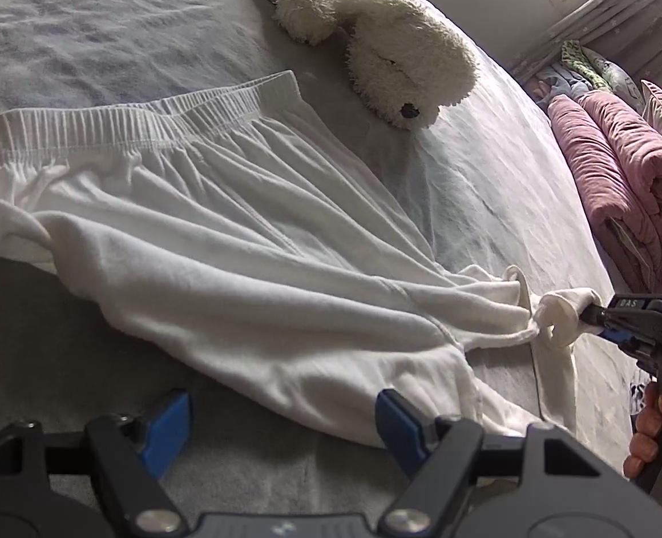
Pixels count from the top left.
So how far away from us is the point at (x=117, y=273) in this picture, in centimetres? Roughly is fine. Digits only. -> 13
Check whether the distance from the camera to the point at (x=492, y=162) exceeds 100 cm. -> no
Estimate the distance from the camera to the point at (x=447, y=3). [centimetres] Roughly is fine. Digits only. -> 191
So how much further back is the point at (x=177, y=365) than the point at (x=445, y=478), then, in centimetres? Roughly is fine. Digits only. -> 8
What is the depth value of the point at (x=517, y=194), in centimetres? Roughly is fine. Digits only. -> 54
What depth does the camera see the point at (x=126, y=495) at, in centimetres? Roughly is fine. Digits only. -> 6
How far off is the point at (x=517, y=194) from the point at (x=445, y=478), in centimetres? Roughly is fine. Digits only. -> 54
